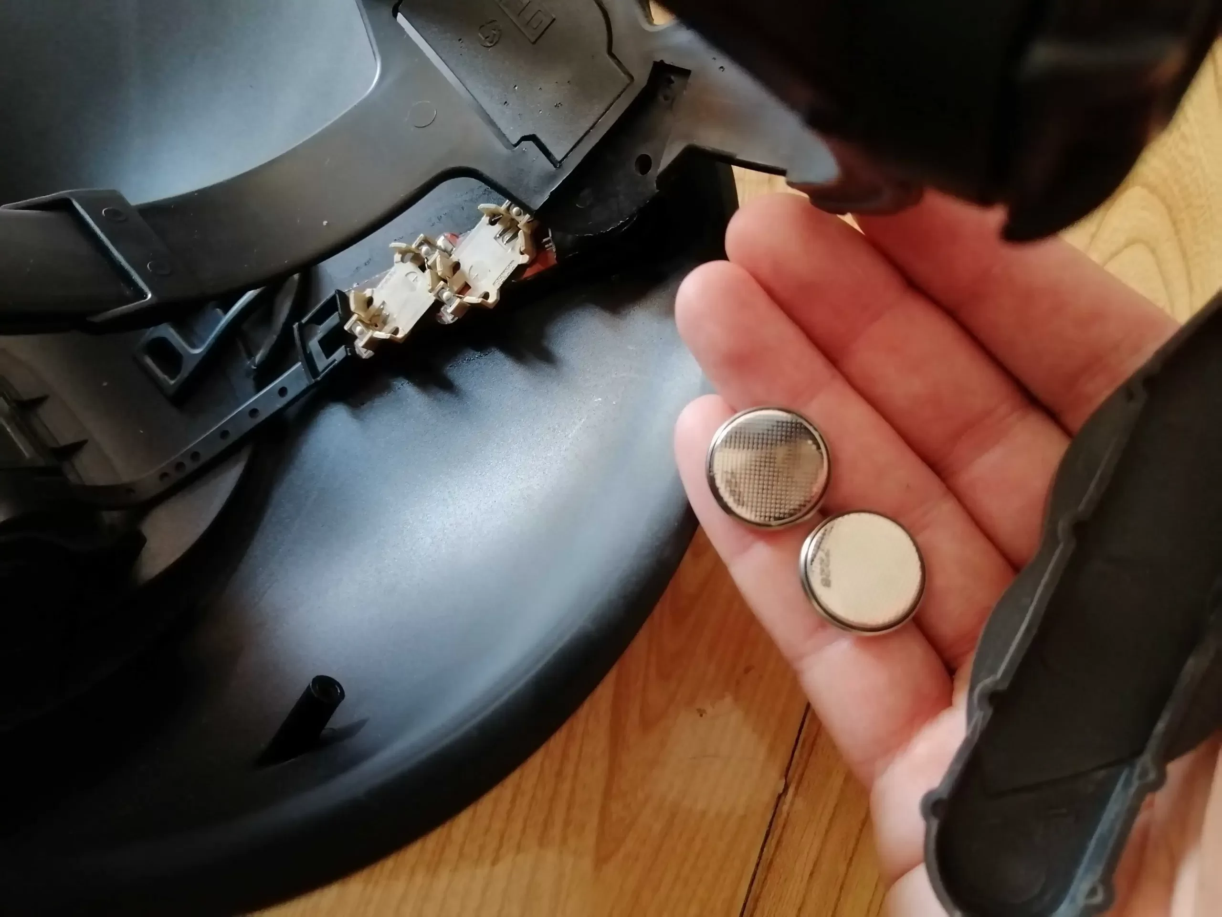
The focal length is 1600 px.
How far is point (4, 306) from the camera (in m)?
0.228
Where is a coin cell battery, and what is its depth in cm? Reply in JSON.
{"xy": [863, 572], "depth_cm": 24.9}
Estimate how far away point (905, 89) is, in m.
0.165
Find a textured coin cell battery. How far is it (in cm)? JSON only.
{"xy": [769, 467], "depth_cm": 25.4}
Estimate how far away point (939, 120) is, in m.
0.166
